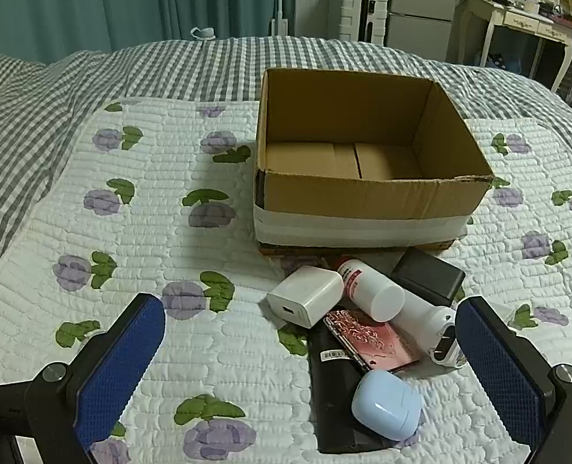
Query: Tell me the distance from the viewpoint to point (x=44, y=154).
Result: 41.1 centimetres
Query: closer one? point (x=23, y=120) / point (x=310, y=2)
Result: Point (x=23, y=120)
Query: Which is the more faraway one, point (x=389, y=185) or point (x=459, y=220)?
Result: Point (x=459, y=220)
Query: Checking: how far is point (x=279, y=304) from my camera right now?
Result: 30.4 centimetres
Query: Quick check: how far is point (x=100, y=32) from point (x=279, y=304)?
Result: 162.3 centimetres
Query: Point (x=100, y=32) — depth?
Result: 128.2 centimetres
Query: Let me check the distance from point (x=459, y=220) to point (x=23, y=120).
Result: 62.1 centimetres
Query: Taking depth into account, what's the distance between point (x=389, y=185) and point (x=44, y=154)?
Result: 45.5 centimetres
